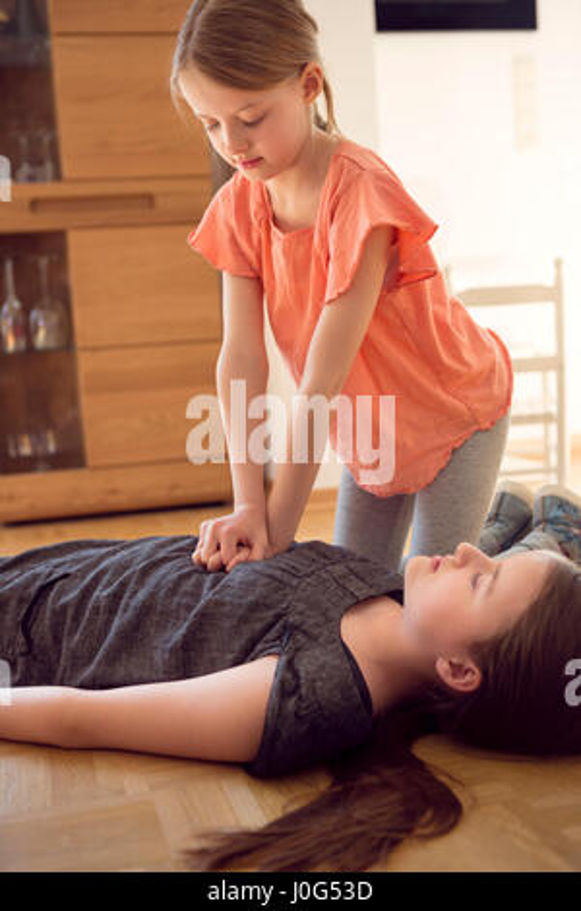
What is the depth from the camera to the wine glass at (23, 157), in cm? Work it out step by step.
Opposite edges: (24, 131), (24, 183)
Actual size across the view ≈ 15.1 cm
Size in pixels = 183 - 131 = 52 px
Focal length ≈ 960 px
Depth = focal length · actual size / size in pixels = 960 · 15.1 / 52 = 278.8 cm
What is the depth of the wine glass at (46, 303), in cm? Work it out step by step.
Opposite edges: (43, 255), (49, 351)
Actual size across the view ≈ 29.3 cm
Size in pixels = √((49 - 43)² + (351 - 255)²) = 96 px
Depth = focal length · actual size / size in pixels = 960 · 29.3 / 96 = 293.0 cm
